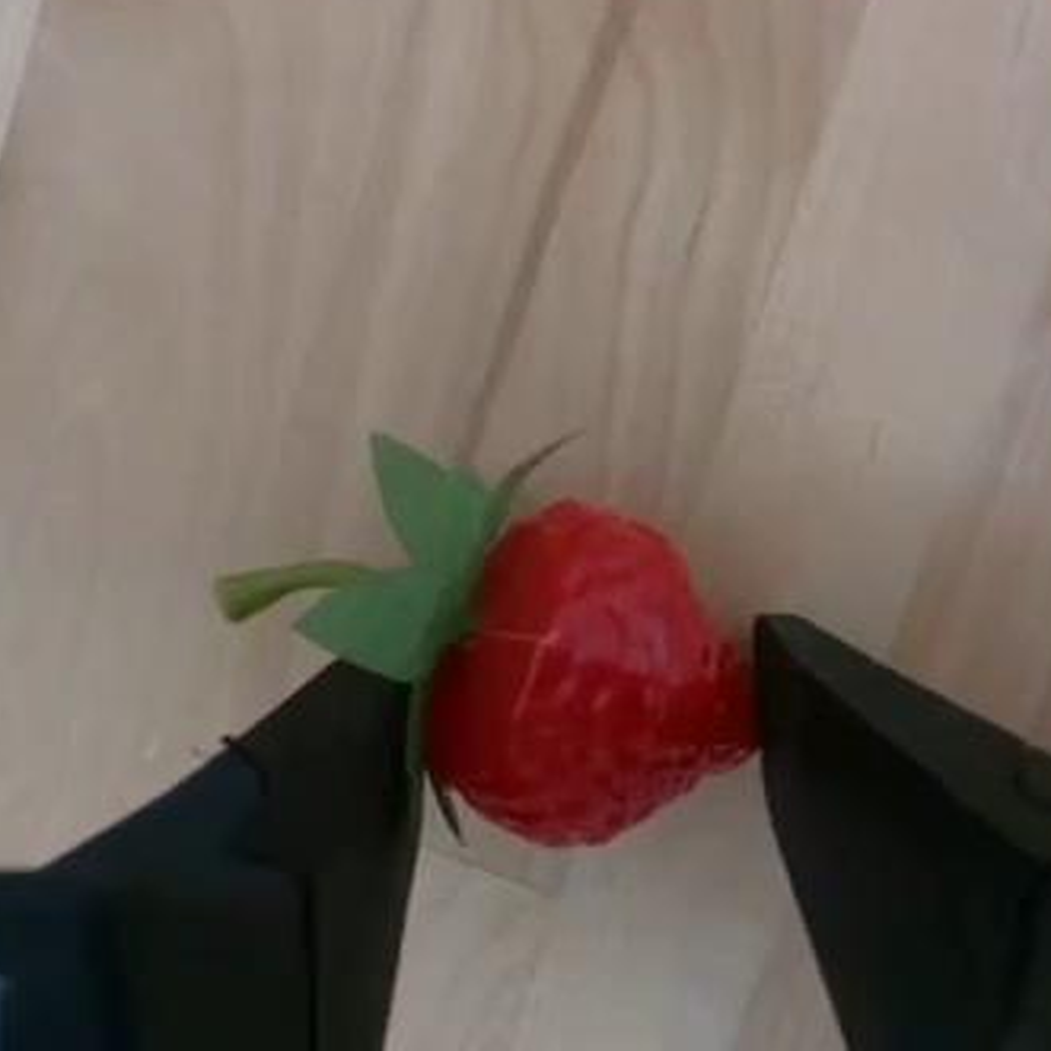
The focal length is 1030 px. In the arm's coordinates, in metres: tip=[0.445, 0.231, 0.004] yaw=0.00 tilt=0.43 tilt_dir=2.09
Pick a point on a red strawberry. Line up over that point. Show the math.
Red strawberry: at (565, 711)
Where the gripper would land: (588, 658)
Gap right in the picture ≈ 0.001 m
Gap up in the picture ≈ -0.001 m
Picture right, in the arm's axes = (cos(yaw), sin(yaw)) = (cos(0.00), sin(0.00)) = (1.000, 0.000)
Picture up, in the arm's axes = (-sin(yaw), cos(yaw)) = (0.000, 1.000)
Move = gap right × picture right + gap up × picture up = 0.001 × (1.000, 0.000) + (-0.001) × (0.000, 1.000) = (0.001, -0.001) m
Goal = tip + move = (0.445, 0.231) + (0.001, -0.001) = (0.446, 0.230) m
Distance to move = √(0.001² + (-0.001)²) = 0.001 m
Already lined up (within 0.02 m)? 0.001 < 0.02, so yes
